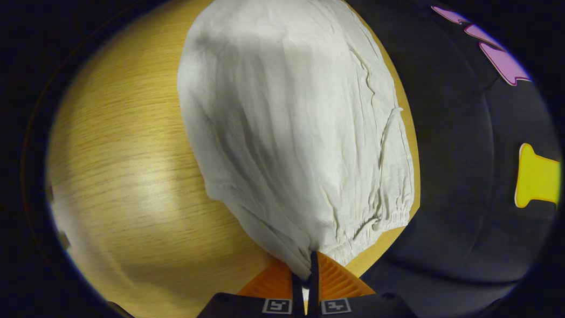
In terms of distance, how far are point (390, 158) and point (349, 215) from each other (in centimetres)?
12.7

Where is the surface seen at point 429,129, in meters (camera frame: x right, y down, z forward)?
(0.394, -0.107, 0.338)

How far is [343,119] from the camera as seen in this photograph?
0.544ft

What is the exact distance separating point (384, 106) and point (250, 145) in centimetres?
23.1

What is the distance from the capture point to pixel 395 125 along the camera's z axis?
0.795 ft

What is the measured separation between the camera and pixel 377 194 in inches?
7.60

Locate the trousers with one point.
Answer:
[291, 118]

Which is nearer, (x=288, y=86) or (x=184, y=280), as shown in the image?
(x=184, y=280)

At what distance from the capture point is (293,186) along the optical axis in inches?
5.12

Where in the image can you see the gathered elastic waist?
(383,221)

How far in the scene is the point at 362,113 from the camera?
0.189m

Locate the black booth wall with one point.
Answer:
(468, 166)

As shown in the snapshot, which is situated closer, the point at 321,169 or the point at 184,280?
the point at 184,280

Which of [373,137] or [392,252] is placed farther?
[392,252]

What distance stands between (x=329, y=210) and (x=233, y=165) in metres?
0.095

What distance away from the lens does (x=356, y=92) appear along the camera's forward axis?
0.187m

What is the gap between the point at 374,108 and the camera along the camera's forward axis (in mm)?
212

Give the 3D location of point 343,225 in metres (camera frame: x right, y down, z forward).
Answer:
(0.061, 0.075, 0.154)

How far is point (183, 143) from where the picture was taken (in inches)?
3.81

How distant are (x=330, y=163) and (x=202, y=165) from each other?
10.7 centimetres
